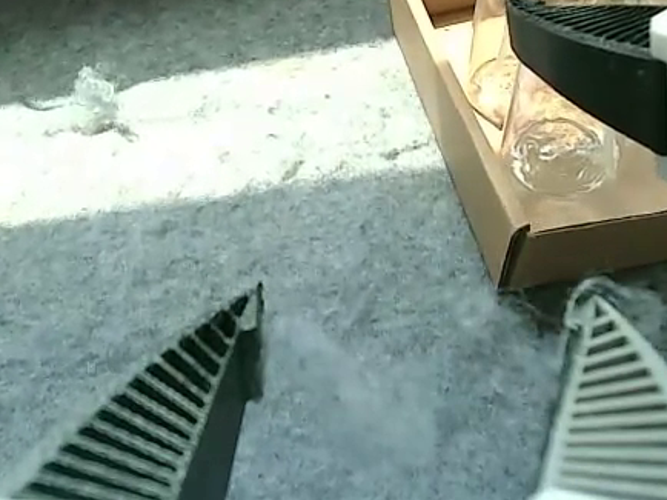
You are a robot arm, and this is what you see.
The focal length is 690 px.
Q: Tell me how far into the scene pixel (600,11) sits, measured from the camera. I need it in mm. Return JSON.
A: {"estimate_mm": 168}
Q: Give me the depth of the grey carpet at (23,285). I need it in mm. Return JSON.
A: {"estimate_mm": 267}
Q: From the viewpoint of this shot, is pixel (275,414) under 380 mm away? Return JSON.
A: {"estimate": true}
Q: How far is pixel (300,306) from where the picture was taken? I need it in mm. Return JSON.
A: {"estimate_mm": 256}
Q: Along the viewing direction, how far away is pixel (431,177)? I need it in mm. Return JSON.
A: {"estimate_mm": 283}
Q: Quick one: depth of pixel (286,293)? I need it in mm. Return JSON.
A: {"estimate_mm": 259}
